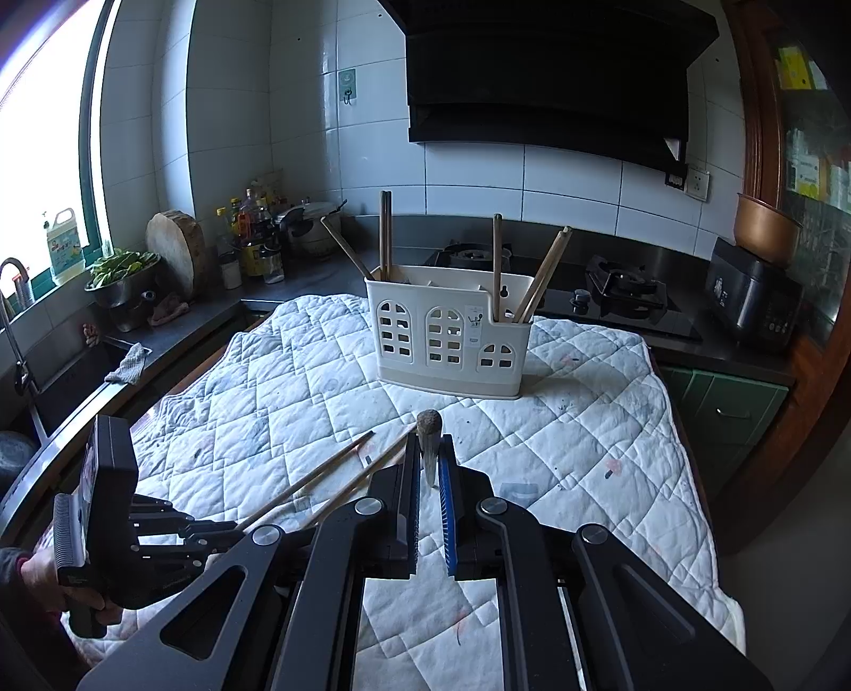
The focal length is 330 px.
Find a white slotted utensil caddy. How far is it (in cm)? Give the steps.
Pixel: (439, 339)
Endpoints: (372, 325), (528, 338)
Apparent span = √((528 − 372)² + (338 − 325)²) = 157 px
Actual span ≈ 18.6 cm
Distance = focal length × actual span / apparent span = 330 × 18.6 / 157 = 39.1 cm
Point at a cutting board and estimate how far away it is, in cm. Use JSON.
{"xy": [175, 236], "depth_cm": 66.6}
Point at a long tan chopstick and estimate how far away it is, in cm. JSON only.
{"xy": [361, 440], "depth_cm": 35.0}
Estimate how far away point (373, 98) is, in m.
0.852
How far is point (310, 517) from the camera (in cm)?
26.5
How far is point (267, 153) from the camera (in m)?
1.025
